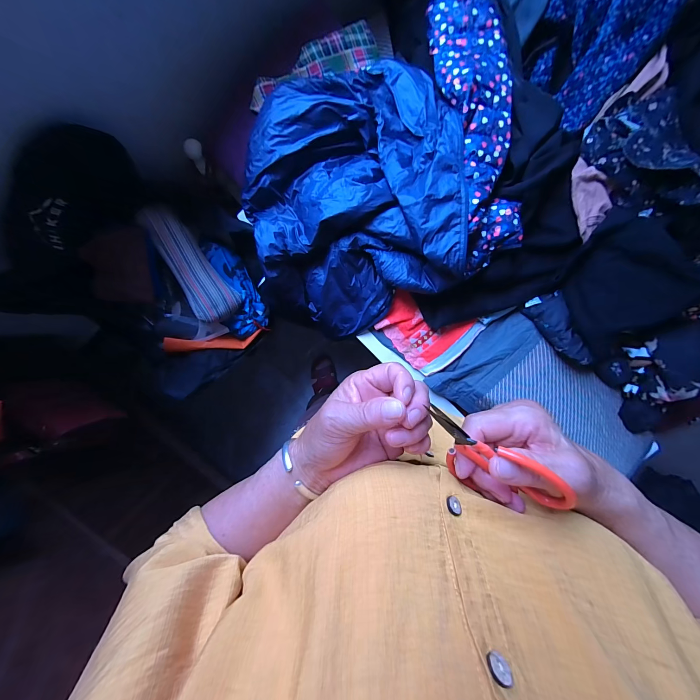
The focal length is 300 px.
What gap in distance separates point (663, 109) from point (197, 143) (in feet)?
3.19

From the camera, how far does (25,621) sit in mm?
430

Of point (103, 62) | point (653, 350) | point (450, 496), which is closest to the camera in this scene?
point (450, 496)

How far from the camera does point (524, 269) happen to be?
0.65 meters

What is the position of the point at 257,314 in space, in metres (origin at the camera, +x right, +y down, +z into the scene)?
(-0.255, -0.099, 0.811)

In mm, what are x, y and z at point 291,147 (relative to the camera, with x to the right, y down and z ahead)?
(-116, -402, 586)

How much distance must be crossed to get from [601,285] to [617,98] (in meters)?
0.38

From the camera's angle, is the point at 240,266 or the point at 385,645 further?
the point at 240,266

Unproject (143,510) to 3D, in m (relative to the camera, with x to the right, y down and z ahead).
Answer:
(-0.520, 0.404, 0.744)

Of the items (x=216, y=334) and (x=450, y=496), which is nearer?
(x=450, y=496)

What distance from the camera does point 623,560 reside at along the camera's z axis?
0.20m

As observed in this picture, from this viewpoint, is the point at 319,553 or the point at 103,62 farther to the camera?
the point at 103,62

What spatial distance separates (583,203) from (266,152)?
66.4 centimetres

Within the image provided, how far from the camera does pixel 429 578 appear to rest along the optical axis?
0.570 feet

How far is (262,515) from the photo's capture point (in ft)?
0.83

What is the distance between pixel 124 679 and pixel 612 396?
3.169ft

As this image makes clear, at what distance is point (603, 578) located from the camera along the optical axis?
18.5 cm

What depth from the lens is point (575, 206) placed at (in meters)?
0.63

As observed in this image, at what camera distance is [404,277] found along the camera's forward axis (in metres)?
0.62

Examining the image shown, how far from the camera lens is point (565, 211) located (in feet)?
2.09

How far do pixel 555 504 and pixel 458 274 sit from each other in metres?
0.48

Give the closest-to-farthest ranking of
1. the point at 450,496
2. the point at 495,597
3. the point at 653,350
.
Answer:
the point at 495,597 → the point at 450,496 → the point at 653,350

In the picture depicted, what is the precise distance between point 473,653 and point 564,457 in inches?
4.85
